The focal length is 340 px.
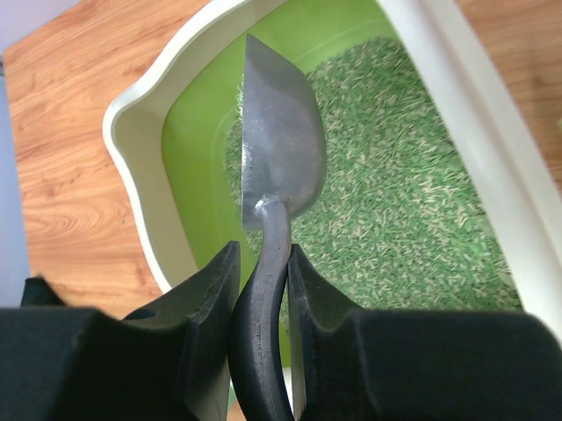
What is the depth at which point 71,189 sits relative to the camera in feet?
1.85

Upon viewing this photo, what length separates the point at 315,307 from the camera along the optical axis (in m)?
0.08

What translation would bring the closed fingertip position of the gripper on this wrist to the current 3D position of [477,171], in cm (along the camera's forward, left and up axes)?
(1.1, -10.0, 3.7)

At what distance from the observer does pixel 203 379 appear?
0.08 meters

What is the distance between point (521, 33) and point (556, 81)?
0.04 meters

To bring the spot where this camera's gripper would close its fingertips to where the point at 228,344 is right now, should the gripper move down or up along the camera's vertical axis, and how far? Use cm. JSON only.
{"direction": "down", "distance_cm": 2.2}

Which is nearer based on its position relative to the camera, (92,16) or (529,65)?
(529,65)

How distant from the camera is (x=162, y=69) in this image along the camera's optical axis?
246mm

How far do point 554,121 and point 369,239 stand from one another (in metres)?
0.17

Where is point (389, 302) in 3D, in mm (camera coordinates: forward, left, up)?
(314, -103, -87)

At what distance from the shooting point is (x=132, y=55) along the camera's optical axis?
472 mm

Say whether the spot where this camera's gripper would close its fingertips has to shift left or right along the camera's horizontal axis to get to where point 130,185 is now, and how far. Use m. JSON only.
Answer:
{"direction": "left", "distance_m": 0.112}

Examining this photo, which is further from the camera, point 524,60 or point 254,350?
point 524,60

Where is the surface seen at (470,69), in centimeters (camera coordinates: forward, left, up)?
(19.2, -10.9, 7.9)

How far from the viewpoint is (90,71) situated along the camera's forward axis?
1.704ft

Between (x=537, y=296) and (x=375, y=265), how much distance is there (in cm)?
14.8

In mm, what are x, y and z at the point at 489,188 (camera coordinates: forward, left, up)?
(161, -101, 10)

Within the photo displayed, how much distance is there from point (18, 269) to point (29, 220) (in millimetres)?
115

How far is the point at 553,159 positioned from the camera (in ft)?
0.84

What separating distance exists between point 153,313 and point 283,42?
0.28m

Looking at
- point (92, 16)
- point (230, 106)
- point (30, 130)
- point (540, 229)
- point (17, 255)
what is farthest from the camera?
point (17, 255)

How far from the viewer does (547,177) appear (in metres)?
0.19

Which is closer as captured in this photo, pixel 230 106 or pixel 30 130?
pixel 230 106

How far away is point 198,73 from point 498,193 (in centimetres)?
24.5

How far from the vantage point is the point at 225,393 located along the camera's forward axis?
106 mm

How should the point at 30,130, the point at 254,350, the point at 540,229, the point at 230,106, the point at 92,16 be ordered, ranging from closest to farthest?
the point at 254,350 → the point at 540,229 → the point at 230,106 → the point at 92,16 → the point at 30,130

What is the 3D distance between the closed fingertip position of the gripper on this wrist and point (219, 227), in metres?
0.23
